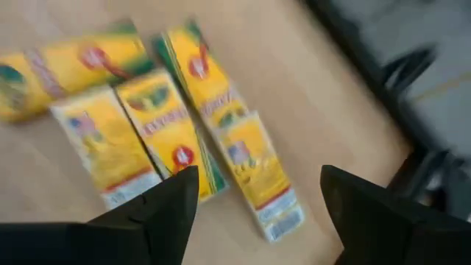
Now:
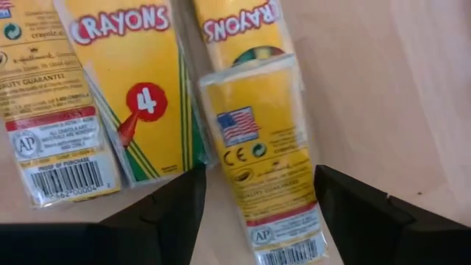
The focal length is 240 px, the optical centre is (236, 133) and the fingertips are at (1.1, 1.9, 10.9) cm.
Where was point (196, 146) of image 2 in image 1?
[217, 179]
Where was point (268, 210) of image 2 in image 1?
[266, 197]
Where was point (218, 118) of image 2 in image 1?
[228, 152]
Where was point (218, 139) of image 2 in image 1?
[231, 164]
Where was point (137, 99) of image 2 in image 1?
[177, 156]
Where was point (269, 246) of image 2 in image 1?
[272, 220]
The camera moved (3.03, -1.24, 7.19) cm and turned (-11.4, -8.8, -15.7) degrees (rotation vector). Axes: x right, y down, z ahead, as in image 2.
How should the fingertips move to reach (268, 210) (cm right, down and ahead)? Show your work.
In image 1: (266, 197)
Lens distortion: small
Corrected for the turn = (266, 197) rotated by (11.4, 8.8, 15.7) degrees = (290, 160)
Disparity in y = 160 - 210 = -50 px
Pixels from centre = 160 - 133 = 27 px
Depth = (focal length * move down - pixels from centre * move ahead) / disparity = (240 * (-1.24) - 27 * 7.19) / (-50) = (-297.6 - 194.13) / (-50) = -491.73 / (-50) = 9.8 cm
Right of the camera = (x - centre x) * depth / focal length = (268 - 236) * 9.8 / 240 = 1.3 cm
Down from the camera = (y - centre y) * depth / focal length = (210 - 133) * 9.8 / 240 = 3.1 cm
From the fingertips = (right, down, depth) - fingertips = (1.3, 3.1, 9.8) - (1.1, 1.9, 10.9) = (0.2, 1.2, -1.1) cm
Would the fingertips close on that exact spot? yes
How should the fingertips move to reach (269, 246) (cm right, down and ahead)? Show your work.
In image 1: (272, 220)
Lens distortion: small
Corrected for the turn = (272, 220) rotated by (11.4, 8.8, 15.7) degrees = (289, 182)
Disparity in y = 182 - 246 = -64 px
Pixels from centre = 182 - 133 = 49 px
Depth = (focal length * move down - pixels from centre * move ahead) / disparity = (240 * (-1.24) - 49 * 7.19) / (-64) = (-297.6 - 352.31) / (-64) = -649.91 / (-64) = 10.2 cm
Right of the camera = (x - centre x) * depth / focal length = (269 - 236) * 10.2 / 240 = 1.4 cm
Down from the camera = (y - centre y) * depth / focal length = (246 - 133) * 10.2 / 240 = 4.8 cm
From the fingertips = (right, down, depth) - fingertips = (1.4, 4.8, 10.2) - (1.1, 1.9, 10.9) = (0.3, 2.9, -0.7) cm
Would the fingertips close on that exact spot? no
